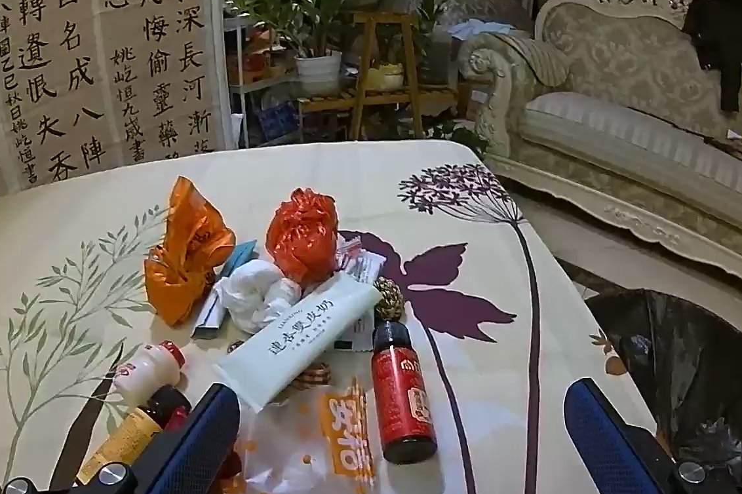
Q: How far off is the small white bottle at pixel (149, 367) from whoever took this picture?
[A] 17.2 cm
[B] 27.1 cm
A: [A] 17.2 cm
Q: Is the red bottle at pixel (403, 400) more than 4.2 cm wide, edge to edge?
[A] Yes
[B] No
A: [B] No
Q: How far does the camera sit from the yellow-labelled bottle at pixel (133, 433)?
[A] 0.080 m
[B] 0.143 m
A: [B] 0.143 m
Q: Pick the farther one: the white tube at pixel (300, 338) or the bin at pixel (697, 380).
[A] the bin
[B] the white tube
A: [A] the bin
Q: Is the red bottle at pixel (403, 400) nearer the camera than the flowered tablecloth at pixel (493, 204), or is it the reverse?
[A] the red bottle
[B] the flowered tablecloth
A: [A] the red bottle
